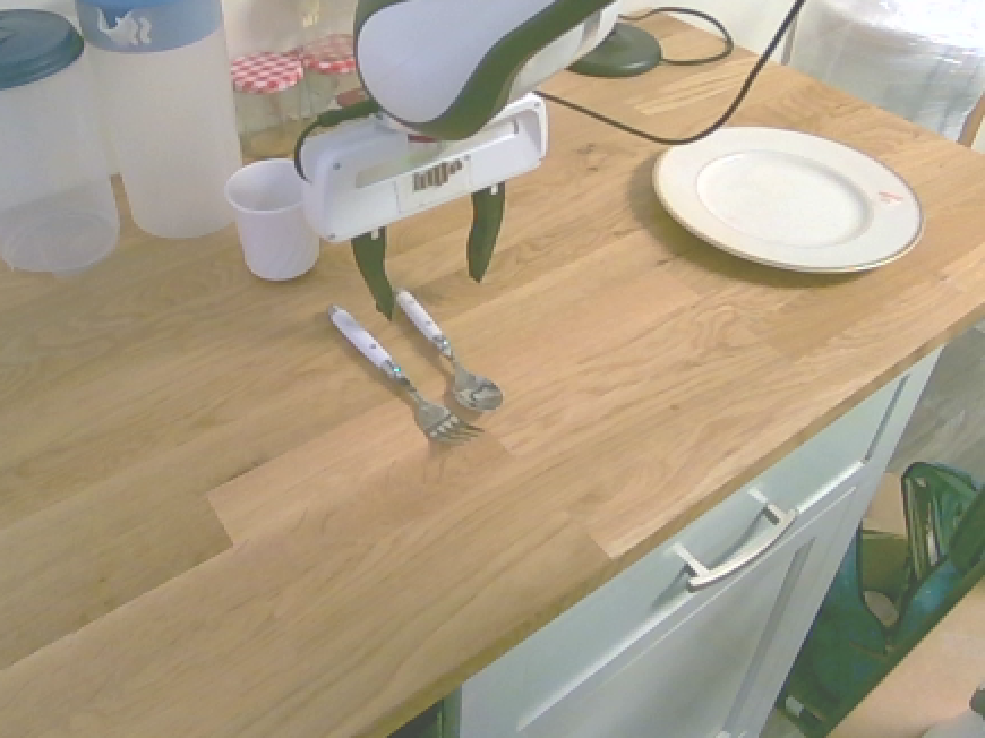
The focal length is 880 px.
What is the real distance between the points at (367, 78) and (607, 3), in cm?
14.0
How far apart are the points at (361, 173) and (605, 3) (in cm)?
26.4
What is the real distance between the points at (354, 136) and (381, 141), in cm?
1.9
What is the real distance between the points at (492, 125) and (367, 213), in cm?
11.7
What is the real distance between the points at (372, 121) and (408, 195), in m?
0.07
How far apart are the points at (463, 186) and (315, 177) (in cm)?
12.3
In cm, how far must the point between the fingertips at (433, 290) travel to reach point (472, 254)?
4.5
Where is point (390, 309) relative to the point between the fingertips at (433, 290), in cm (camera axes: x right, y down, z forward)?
-3.5, 1.3, -3.1
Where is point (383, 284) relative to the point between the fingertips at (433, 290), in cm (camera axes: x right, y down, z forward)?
-4.0, -0.8, -4.8
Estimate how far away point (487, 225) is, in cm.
71.9
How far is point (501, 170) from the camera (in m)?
0.69
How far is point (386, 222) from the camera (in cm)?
66.2
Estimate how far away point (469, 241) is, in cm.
74.1
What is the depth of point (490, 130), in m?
0.67
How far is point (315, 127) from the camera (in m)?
0.60
